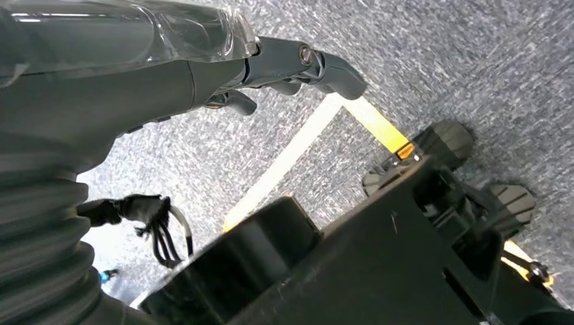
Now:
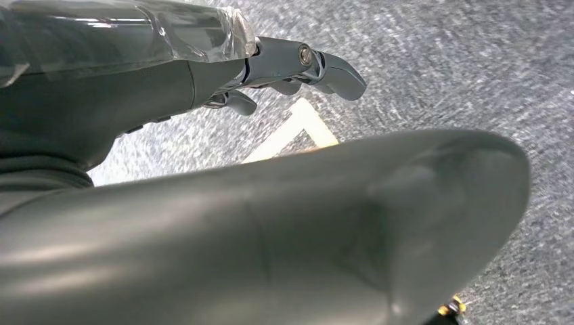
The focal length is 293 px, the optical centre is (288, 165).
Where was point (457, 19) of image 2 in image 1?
out of view
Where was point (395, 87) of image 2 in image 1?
[435, 47]
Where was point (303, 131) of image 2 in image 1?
[342, 109]
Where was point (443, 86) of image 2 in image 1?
[492, 35]
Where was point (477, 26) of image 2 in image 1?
out of view
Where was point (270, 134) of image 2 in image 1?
[306, 120]
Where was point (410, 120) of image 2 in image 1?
[457, 80]
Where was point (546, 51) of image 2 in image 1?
out of view
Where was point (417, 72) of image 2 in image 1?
[460, 26]
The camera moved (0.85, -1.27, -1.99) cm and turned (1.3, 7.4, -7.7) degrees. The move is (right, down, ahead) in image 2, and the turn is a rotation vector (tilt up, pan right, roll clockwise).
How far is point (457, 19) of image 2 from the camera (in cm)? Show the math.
Same point in image 1: out of view, so can't triangulate
Depth by eye ≈ 53.9 cm
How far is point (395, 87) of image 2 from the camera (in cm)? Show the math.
Same point in image 1: (435, 47)
Lens distortion: small
Without the rotation = (435, 47) rotated by (-1.3, -7.4, 7.7) degrees = (402, 78)
Parallax in y = 78 - 87 = -9 px, too small to triangulate
Depth by eye ≈ 57.7 cm
